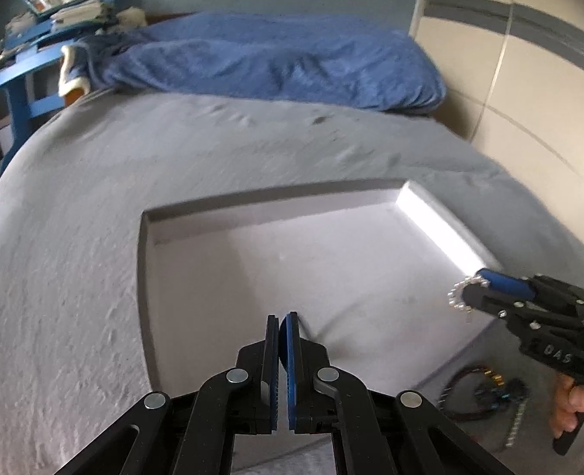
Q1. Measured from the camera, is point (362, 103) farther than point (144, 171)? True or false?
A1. True

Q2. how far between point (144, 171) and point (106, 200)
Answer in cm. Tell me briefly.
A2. roughly 7.4 cm

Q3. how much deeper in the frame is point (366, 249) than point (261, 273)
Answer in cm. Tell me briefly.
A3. Point (366, 249) is farther by 3.9 cm.

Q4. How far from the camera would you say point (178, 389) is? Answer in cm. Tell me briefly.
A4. It's 12.5 cm away.

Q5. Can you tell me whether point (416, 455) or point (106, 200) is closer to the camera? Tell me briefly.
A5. point (416, 455)

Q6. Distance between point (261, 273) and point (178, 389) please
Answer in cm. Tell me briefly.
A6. I'd say 10.6 cm.

